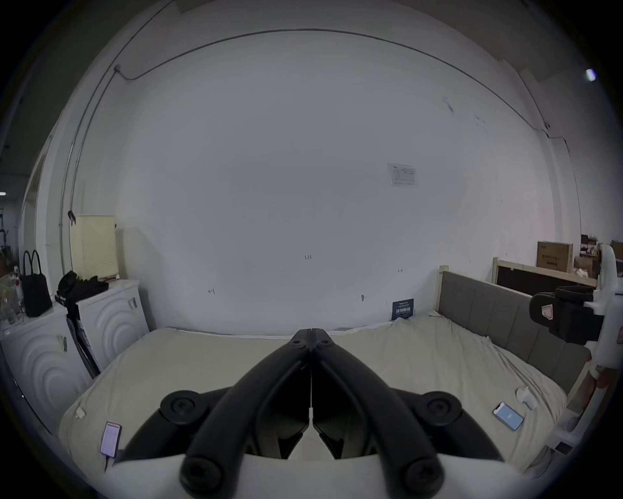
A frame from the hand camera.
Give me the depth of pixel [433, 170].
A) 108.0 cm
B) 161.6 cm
A
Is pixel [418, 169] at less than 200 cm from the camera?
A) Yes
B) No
A
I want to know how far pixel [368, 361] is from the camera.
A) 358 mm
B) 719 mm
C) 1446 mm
B
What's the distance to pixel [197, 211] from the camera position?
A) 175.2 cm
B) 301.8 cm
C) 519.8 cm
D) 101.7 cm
D
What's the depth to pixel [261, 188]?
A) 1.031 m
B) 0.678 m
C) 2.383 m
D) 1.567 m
A
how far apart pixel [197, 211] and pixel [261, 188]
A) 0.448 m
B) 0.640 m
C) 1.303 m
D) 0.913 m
A
